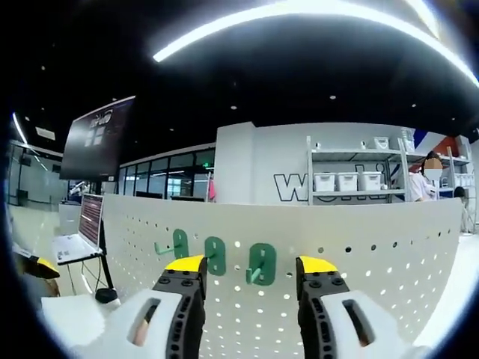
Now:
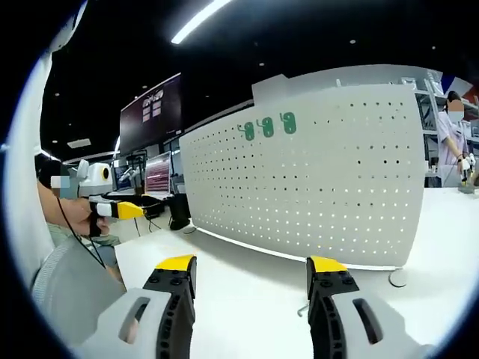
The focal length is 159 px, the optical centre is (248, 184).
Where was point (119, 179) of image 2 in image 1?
[70, 190]
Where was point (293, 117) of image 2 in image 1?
[274, 256]
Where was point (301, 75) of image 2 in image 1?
[270, 126]
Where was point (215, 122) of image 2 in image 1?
[136, 199]
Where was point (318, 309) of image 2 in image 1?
on the gripper
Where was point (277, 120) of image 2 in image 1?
[237, 252]
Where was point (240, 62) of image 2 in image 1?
[213, 100]
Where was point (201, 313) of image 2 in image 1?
out of view
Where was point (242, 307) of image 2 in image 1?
out of view
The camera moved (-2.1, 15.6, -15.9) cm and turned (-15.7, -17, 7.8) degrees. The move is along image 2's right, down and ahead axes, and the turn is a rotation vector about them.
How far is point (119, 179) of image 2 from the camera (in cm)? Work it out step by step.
Same point in image 1: (70, 190)
Lens distortion: too large to triangulate
Depth ≈ 380.2 cm
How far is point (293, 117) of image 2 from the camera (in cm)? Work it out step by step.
Same point in image 1: (274, 256)
Lens distortion: too large to triangulate
Depth ≈ 28.6 cm
